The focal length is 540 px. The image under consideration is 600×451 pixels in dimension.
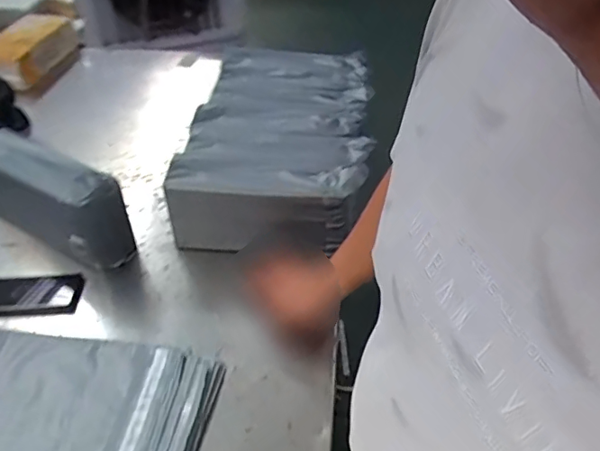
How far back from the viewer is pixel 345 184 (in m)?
0.853

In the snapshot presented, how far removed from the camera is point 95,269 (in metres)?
0.900

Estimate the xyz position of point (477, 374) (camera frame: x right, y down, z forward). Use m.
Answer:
(0.088, 0.074, 0.271)

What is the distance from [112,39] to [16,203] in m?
1.729

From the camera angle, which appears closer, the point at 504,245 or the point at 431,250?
the point at 504,245

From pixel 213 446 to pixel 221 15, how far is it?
2.318 m

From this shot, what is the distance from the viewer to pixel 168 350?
0.755m

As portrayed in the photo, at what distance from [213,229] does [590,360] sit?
0.739 m

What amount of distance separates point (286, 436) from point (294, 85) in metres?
0.722

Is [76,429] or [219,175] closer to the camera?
[76,429]

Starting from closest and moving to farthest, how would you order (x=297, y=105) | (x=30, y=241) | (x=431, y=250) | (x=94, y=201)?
(x=431, y=250), (x=94, y=201), (x=30, y=241), (x=297, y=105)

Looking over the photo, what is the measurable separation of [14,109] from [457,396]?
4.253 feet

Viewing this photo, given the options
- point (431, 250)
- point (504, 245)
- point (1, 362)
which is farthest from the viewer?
point (1, 362)

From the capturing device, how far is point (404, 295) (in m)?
0.330

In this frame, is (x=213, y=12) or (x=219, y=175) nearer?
(x=219, y=175)

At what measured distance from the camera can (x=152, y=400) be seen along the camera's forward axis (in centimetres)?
68.9

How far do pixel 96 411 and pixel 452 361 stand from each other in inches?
21.64

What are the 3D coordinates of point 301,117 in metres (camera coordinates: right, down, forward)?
(0.003, -0.203, 1.028)

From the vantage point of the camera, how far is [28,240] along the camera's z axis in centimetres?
96.0

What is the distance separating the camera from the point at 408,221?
326mm

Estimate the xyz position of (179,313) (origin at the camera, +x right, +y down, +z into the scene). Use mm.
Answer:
(-183, 134, 829)

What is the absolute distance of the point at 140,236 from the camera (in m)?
0.958

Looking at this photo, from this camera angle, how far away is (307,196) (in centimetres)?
83.6
